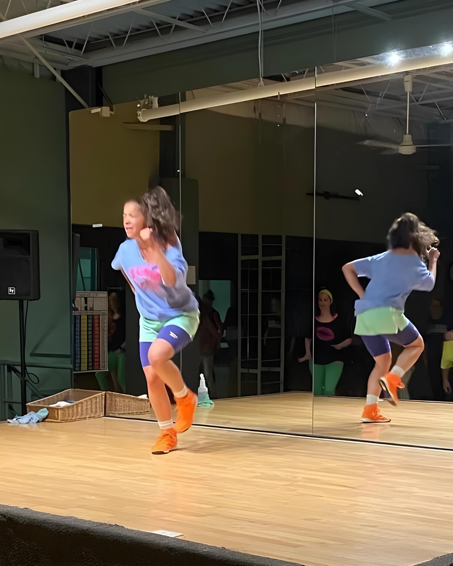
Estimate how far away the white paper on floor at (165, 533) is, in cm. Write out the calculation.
Edges: (150, 531), (183, 534)
Real size: about 12.4 cm
Size in the image = sqrt((183 - 150)^2 + (534 - 531)^2) = 33 px
Focal length: about 770 px
Depth = focal length * real size / size in the image = 770 * 12.4 / 33 = 289.3 cm
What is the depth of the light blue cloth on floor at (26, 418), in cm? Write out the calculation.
Edges: (7, 421), (48, 411)
Real size: about 35.8 cm
Size in the image = sqrt((48 - 7)^2 + (421 - 411)^2) = 42 px
Depth = focal length * real size / size in the image = 770 * 35.8 / 42 = 656.3 cm
